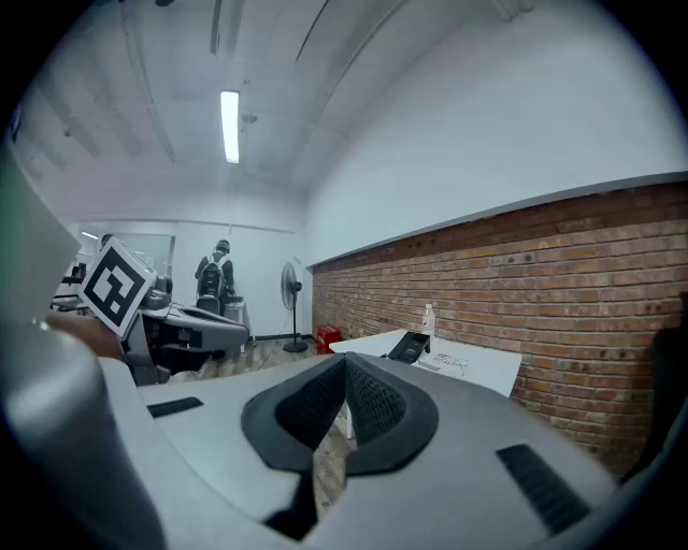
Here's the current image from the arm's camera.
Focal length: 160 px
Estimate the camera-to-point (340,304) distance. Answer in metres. 2.15
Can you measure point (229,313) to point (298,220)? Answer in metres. 2.22
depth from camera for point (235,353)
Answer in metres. 2.17
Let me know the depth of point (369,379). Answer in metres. 0.08
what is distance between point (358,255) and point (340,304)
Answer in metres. 0.75
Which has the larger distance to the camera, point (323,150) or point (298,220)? point (298,220)
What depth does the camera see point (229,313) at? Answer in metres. 2.24
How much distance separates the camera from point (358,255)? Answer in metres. 1.80
